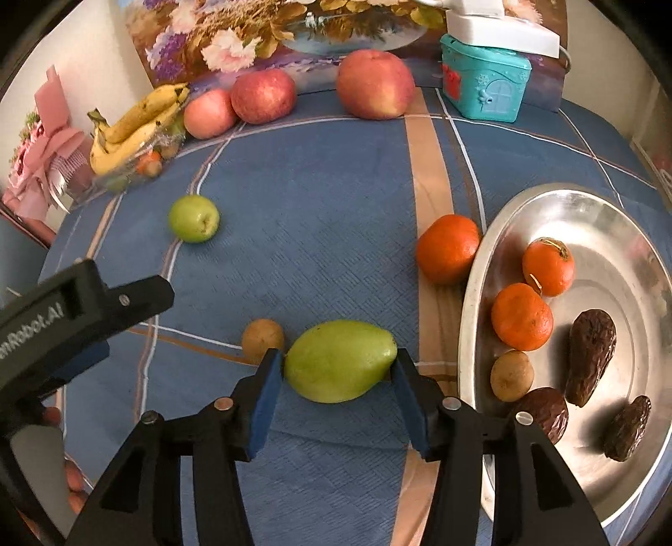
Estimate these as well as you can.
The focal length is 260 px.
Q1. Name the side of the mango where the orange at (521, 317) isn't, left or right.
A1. left

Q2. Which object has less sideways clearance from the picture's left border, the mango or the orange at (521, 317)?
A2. the mango

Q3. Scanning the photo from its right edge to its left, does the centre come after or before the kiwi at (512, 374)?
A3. after

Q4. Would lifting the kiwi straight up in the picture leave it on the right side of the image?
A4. yes

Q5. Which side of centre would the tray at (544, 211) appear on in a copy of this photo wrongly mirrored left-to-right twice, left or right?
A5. right

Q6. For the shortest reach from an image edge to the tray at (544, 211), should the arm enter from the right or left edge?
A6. right

